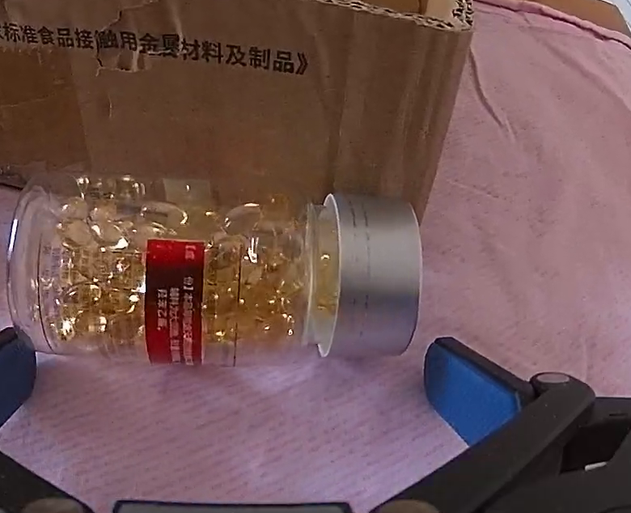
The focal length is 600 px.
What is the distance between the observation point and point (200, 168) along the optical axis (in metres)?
0.161

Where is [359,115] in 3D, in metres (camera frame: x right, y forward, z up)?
(0.011, 0.141, 0.033)

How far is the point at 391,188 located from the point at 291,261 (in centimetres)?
3.8

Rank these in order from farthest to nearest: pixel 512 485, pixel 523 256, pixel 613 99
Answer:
pixel 613 99
pixel 523 256
pixel 512 485

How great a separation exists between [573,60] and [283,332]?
234 mm

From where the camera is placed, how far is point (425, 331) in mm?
167

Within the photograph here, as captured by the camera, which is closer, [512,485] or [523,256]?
[512,485]

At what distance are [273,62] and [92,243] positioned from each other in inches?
2.30

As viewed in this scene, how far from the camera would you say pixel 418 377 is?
0.516ft

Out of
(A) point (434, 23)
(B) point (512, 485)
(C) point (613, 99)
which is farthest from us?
(C) point (613, 99)

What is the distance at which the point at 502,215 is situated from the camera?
20.2 centimetres

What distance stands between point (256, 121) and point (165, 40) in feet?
0.100

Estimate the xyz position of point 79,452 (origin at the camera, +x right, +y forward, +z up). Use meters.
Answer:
(-0.055, 0.131, -0.048)

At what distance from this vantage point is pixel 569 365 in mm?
164

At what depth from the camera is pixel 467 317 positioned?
0.172 meters

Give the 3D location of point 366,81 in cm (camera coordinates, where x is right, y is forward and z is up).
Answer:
(1.2, 13.5, 4.0)

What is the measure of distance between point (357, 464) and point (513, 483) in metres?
0.075

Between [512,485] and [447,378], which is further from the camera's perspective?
[447,378]

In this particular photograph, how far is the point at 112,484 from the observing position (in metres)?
0.127

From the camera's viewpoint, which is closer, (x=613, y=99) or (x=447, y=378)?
(x=447, y=378)

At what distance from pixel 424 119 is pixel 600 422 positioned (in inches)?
3.23

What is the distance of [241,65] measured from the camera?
13.6 cm

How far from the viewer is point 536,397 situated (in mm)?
95
